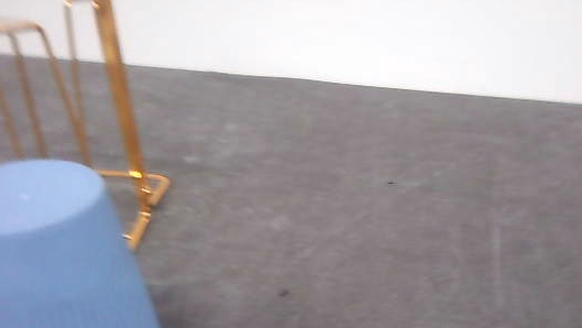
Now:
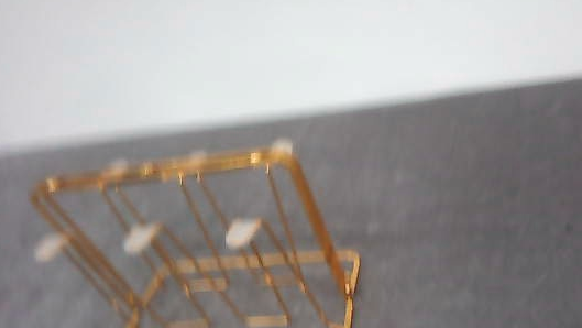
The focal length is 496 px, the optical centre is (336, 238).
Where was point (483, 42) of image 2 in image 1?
[330, 36]
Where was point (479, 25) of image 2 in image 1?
[328, 18]
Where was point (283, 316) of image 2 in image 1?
hidden
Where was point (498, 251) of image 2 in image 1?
[322, 191]
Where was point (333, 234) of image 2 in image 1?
[142, 159]
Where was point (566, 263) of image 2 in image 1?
[385, 206]
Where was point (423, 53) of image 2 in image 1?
[272, 32]
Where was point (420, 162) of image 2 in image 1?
[255, 119]
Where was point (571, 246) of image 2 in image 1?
[392, 194]
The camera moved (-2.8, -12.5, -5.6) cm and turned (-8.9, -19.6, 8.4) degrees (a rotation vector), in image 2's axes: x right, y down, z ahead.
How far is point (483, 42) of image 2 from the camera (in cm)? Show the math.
Match in image 1: (330, 36)
Lens distortion: small
With the camera's turn undone = (330, 36) rotated by (8.9, 19.6, -8.4) degrees = (472, -84)
Shift in y = -84 - 42 = -126 px
Pixels from centre = -84 - 238 = -322 px
Depth = (focal length * move down - pixels from centre * move ahead) / shift = (496 * (-12.5) - (-322) * (-5.6)) / (-126) = (-6200 - 1803.2) / (-126) = -8003.2 / (-126) = 63.5 cm
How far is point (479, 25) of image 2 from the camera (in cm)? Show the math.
Match in image 1: (328, 18)
Lens distortion: small
With the camera's turn undone = (328, 18) rotated by (8.9, 19.6, -8.4) degrees = (467, -105)
Shift in y = -105 - 25 = -130 px
Pixels from centre = -105 - 238 = -343 px
Depth = (focal length * move down - pixels from centre * move ahead) / shift = (496 * (-12.5) - (-343) * (-5.6)) / (-130) = (-6200 - 1920.8) / (-130) = -8120.8 / (-130) = 62.5 cm
